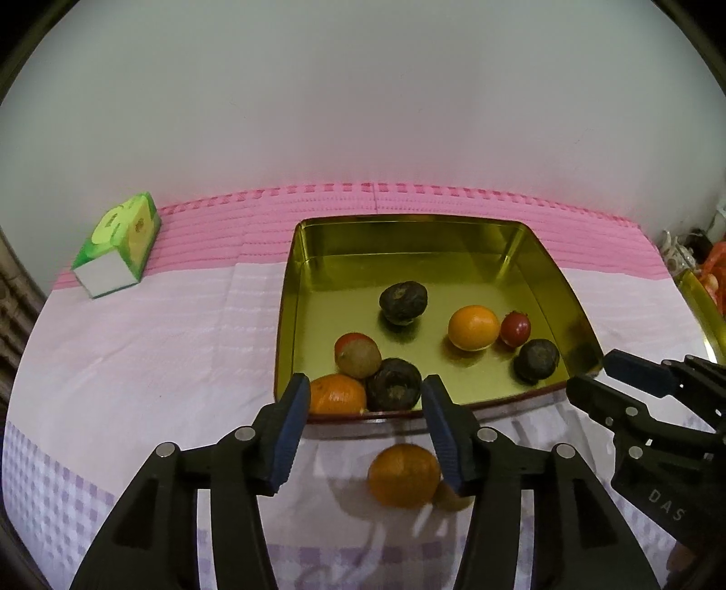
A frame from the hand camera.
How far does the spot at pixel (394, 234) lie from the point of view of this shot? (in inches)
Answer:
10.4in
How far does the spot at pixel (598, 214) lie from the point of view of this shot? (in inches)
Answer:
14.7in
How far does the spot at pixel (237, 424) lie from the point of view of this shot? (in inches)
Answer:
6.9in
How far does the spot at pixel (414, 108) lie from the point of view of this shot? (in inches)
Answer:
11.5in
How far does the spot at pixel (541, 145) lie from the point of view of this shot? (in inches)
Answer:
12.3in
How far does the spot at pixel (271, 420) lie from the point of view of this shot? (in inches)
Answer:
3.3in
